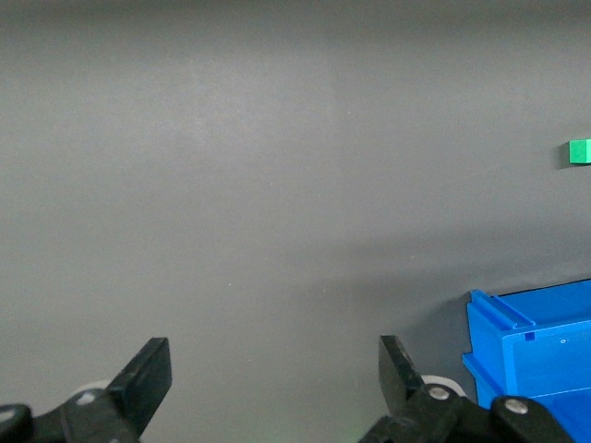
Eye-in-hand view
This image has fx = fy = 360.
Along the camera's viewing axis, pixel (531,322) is 47.1 cm out.
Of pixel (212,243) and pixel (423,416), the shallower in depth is pixel (423,416).
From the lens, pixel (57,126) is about 56.2 cm away.
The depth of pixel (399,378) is 11.9 cm.
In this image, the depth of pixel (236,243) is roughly 59.4 cm.
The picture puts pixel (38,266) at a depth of 60.5 cm.
